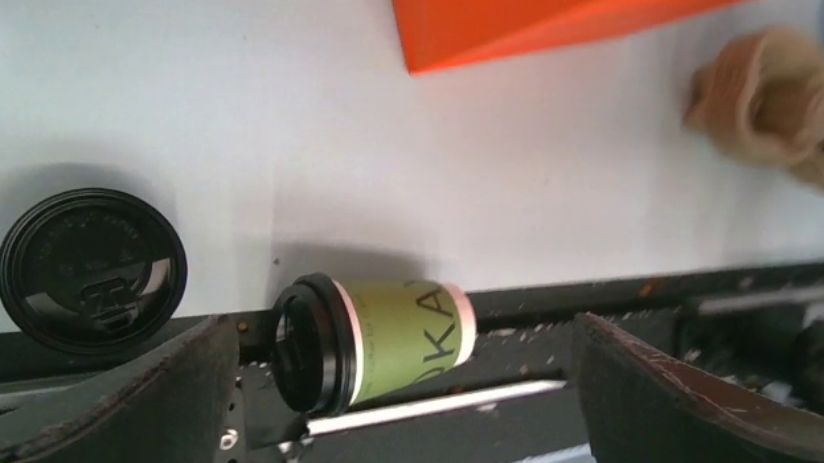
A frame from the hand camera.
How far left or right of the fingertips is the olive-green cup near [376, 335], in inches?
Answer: Left: 0.7 in.
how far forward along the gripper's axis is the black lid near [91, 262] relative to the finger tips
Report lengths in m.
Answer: 0.121 m.
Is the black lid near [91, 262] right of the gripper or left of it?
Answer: Left.
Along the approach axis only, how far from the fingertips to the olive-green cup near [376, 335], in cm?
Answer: 9.9 cm.
